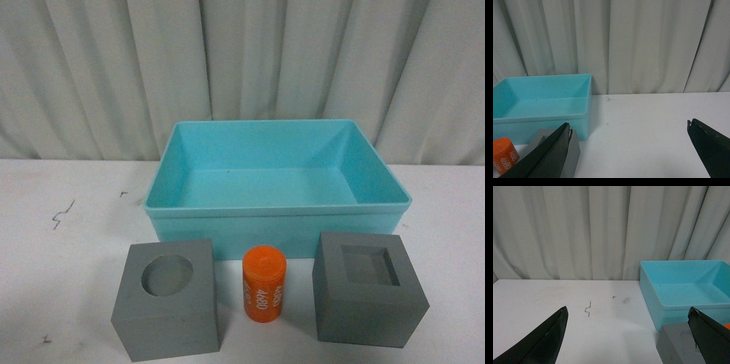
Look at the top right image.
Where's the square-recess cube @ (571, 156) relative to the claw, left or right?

left

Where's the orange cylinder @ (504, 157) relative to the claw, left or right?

left

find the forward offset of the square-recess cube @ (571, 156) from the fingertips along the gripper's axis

12.3 cm

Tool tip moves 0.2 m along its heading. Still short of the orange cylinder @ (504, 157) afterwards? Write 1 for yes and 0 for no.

0

